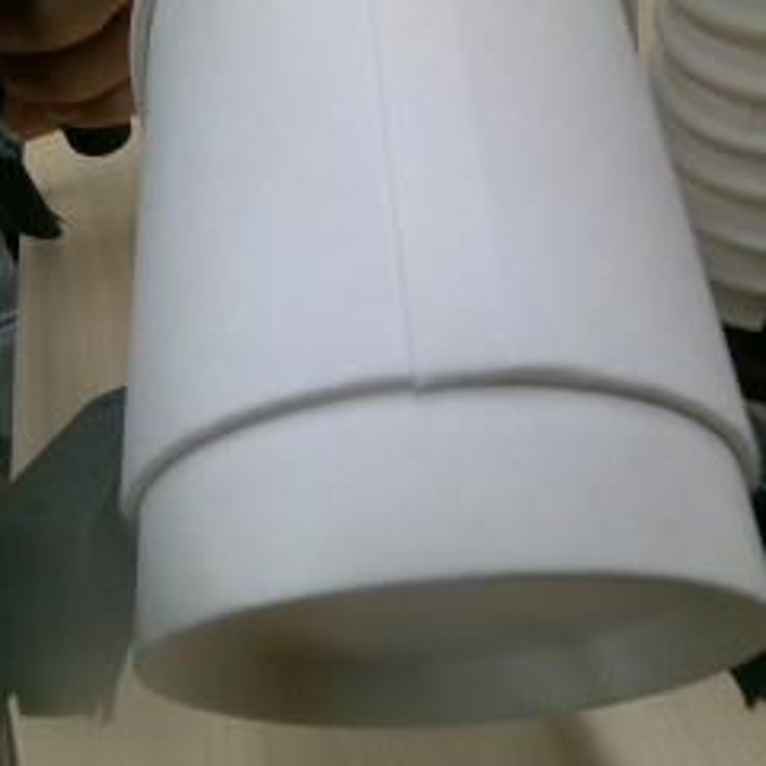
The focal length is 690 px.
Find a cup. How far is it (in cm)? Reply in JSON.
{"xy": [419, 400], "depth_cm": 5.3}
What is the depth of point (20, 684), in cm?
6.2
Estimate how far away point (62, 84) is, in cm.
19.0
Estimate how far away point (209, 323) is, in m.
0.062
